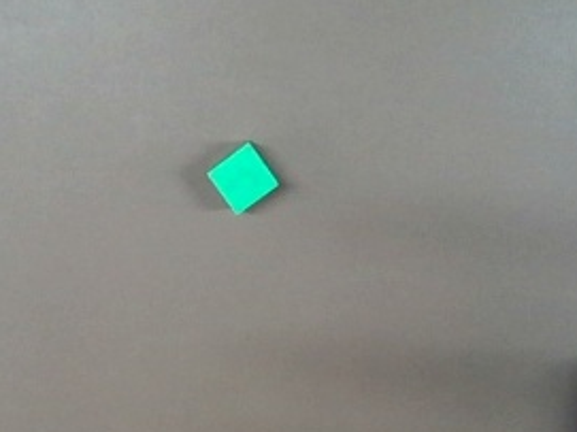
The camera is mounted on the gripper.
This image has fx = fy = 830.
<question>Judging by the image, how wide do you think the green cube at 245,177 is (mm)?</question>
<answer>39</answer>
<question>Please tell me the depth of the green cube at 245,177 as seen from the camera. In mm, please.</question>
<answer>561</answer>
